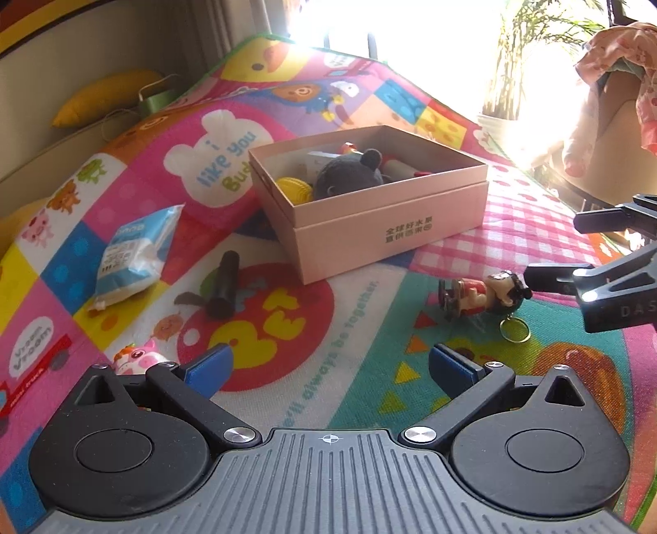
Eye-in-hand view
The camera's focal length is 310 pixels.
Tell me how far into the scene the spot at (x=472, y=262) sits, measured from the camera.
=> About 248 mm from the camera.
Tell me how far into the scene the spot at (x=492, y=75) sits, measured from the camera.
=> About 1233 mm from the camera.
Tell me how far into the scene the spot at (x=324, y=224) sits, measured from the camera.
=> About 218 mm from the camera.
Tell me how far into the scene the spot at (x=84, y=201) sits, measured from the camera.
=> About 305 mm from the camera.
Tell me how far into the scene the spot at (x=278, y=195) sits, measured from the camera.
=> About 239 mm from the camera.
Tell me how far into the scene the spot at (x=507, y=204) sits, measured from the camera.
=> About 328 mm from the camera.
